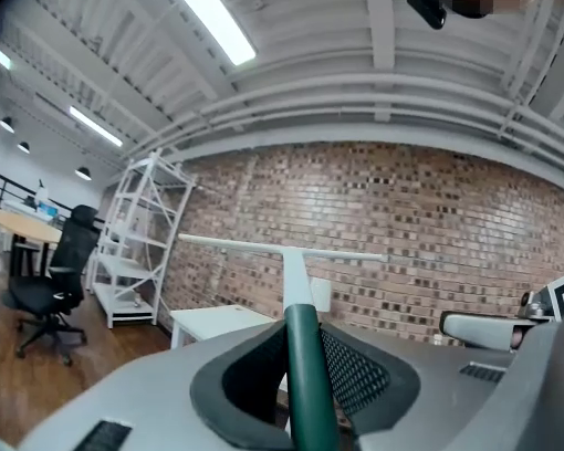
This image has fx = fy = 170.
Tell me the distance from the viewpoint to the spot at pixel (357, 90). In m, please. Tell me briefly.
1.36 m from the camera.
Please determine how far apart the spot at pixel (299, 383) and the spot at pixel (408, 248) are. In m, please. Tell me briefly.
Best guess: 1.21 m.
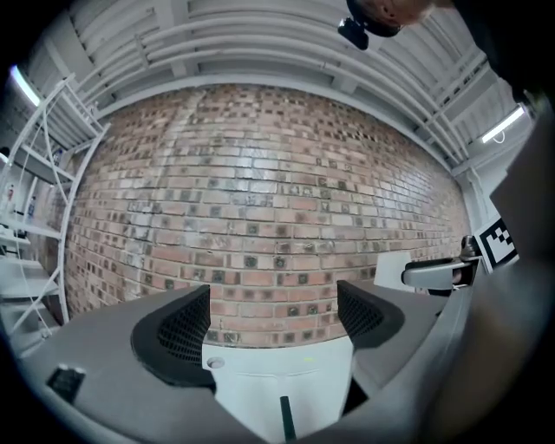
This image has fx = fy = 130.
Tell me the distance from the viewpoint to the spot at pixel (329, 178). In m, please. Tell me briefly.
0.61 m from the camera.
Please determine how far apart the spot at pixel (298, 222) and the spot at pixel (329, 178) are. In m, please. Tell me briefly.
Best guess: 0.29 m.
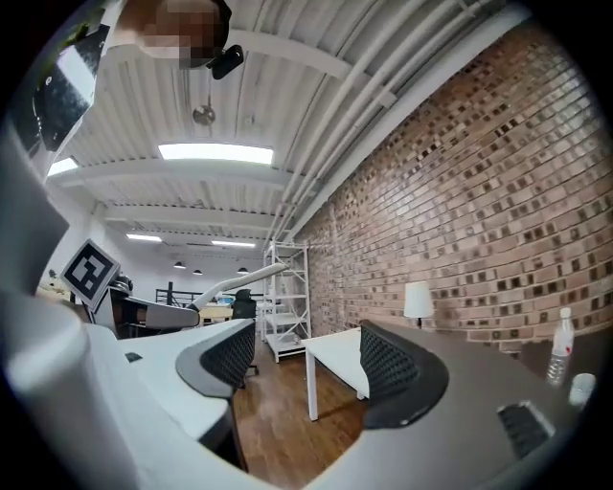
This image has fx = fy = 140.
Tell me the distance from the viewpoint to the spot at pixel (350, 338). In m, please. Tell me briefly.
0.99 m from the camera.
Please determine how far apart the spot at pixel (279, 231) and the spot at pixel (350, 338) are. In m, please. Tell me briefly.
Best guess: 3.10 m.
